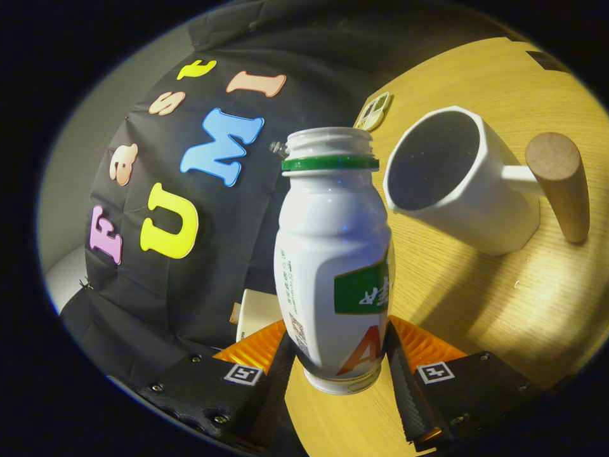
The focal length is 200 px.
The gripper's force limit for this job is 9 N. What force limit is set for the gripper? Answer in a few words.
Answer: 9 N
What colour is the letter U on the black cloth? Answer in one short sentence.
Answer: The letter U is yellow.
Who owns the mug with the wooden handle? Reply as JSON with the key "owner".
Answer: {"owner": "can't tell from the photo"}
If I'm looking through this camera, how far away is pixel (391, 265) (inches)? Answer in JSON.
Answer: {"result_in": 3.4}
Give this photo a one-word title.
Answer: Grasp
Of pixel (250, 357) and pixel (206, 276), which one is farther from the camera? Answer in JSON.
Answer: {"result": "pixel (206, 276)"}
